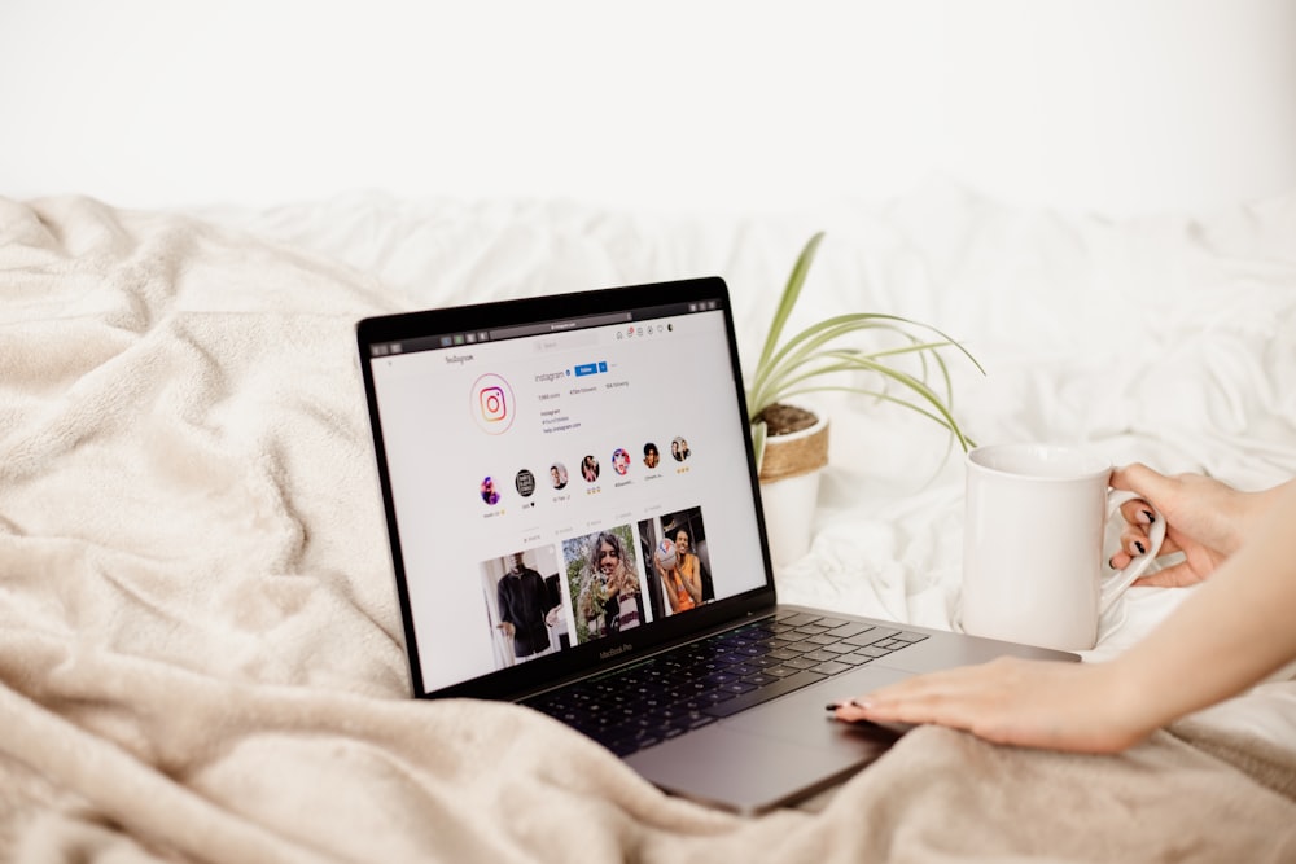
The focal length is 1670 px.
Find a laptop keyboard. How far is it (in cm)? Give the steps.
Location: (714, 678)
Endpoints: (528, 705), (924, 635)
Size in pixels = √((924 - 528)² + (705 - 635)²) = 402 px
True size ≈ 21.2 cm
Distance from the camera = focal length · true size / size in pixels = 1670 · 21.2 / 402 = 88.1 cm
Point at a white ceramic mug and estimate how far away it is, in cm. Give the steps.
Location: (1042, 545)
Endpoints: (1037, 444), (1047, 647)
Size in pixels = √((1047 - 1037)² + (647 - 444)²) = 203 px
True size ≈ 11.4 cm
Distance from the camera = focal length · true size / size in pixels = 1670 · 11.4 / 203 = 93.8 cm
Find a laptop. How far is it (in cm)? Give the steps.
Location: (616, 542)
Endpoints: (398, 319), (844, 775)
Size in pixels = √((844 - 398)² + (775 - 319)²) = 638 px
True size ≈ 34.4 cm
Distance from the camera = focal length · true size / size in pixels = 1670 · 34.4 / 638 = 90.0 cm
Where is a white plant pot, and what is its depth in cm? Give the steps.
Location: (792, 488)
Endpoints: (780, 565), (801, 430)
Size in pixels = √((801 - 780)² + (565 - 430)²) = 137 px
True size ≈ 9.1 cm
Distance from the camera = focal length · true size / size in pixels = 1670 · 9.1 / 137 = 110.9 cm
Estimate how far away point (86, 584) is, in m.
0.870
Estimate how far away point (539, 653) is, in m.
0.883
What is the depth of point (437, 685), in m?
0.844
